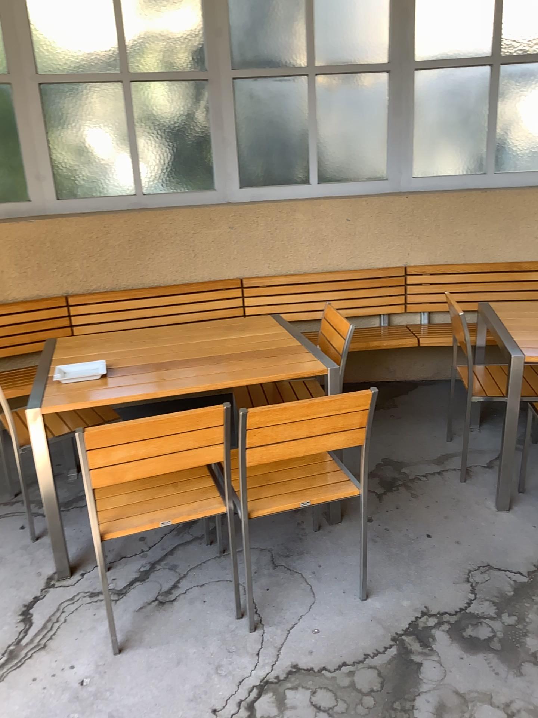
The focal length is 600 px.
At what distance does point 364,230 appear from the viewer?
3918mm

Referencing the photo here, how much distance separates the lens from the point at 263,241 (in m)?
3.88

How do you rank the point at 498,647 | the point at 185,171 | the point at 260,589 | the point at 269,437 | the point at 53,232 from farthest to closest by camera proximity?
1. the point at 185,171
2. the point at 53,232
3. the point at 260,589
4. the point at 498,647
5. the point at 269,437

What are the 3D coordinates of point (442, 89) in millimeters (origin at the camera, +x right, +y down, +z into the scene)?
(1107, -1652, 3777)

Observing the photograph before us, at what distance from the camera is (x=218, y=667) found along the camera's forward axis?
1917 mm

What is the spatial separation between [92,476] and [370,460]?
5.79 feet

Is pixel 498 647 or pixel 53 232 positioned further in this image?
pixel 53 232

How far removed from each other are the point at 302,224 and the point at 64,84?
164cm

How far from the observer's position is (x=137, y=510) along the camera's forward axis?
2000 mm

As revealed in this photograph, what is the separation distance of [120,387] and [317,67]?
8.27ft

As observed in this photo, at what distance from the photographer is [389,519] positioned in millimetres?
2637

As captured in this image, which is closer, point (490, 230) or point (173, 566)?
point (173, 566)

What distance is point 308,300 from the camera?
3959 mm

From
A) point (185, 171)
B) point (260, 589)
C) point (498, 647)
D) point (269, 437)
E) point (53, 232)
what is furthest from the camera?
point (185, 171)

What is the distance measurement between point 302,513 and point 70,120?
2.63m

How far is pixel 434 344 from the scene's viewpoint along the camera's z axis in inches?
145

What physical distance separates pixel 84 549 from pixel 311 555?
0.91 m

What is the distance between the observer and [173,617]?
6.98 ft

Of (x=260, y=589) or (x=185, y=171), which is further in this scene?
(x=185, y=171)

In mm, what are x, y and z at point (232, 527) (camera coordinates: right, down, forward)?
(-136, 678, 2299)

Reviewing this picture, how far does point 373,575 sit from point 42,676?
1.20 metres

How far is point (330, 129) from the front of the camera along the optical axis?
3863mm

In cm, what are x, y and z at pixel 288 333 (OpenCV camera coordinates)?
(11, -9, 324)
